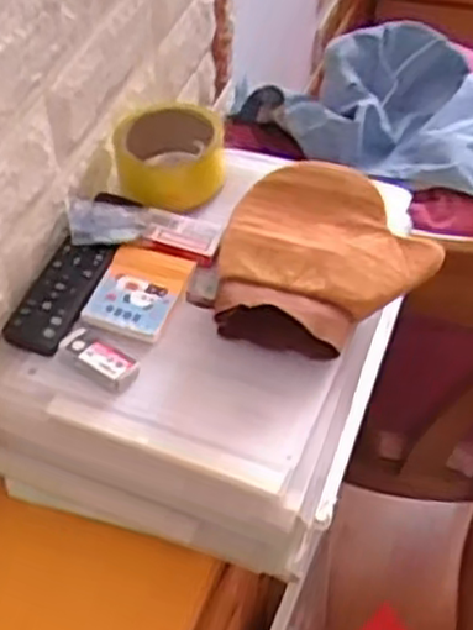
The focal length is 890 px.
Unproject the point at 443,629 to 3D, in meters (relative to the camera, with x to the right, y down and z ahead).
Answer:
(0.375, 0.573, 1.614)

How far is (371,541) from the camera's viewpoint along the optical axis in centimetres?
164.0

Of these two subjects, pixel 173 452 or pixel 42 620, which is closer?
pixel 173 452

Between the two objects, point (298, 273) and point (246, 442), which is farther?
point (298, 273)

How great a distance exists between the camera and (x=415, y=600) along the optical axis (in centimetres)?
165.1

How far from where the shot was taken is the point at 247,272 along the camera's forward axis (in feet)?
2.209

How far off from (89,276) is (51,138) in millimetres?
108

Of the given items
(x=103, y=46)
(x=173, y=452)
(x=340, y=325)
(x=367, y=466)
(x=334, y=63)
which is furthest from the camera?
(x=367, y=466)

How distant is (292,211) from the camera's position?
2.409ft

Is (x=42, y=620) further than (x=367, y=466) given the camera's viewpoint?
No

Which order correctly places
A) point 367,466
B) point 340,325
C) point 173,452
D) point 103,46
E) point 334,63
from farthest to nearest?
point 367,466 > point 334,63 > point 103,46 > point 340,325 > point 173,452

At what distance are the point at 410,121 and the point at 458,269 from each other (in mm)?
225

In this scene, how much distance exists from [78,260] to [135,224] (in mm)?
58

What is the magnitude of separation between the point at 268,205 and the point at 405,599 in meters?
1.145

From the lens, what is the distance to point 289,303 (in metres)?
0.641

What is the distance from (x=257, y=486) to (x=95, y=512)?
0.511ft

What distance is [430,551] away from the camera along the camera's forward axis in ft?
5.453

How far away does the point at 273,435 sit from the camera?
605 mm

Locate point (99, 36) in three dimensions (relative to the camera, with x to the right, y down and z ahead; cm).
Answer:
(-11.1, -22.0, 72.9)

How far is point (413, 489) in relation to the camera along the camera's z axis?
1292 mm

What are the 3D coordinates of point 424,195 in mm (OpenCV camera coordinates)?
(185, -116, 935)

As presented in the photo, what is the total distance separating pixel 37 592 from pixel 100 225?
1.043 feet

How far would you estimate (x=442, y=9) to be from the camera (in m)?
1.752
